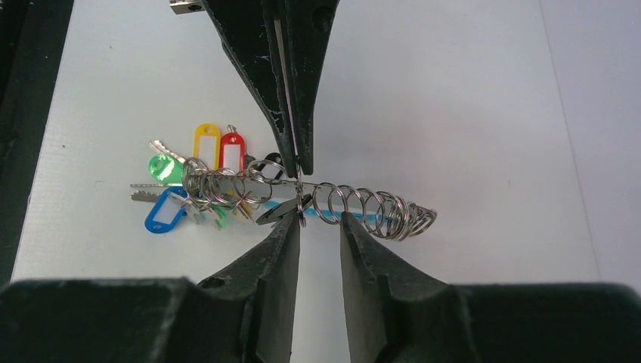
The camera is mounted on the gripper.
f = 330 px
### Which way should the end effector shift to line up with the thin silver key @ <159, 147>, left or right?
left

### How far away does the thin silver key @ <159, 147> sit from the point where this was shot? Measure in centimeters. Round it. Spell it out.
twenty-seven centimetres

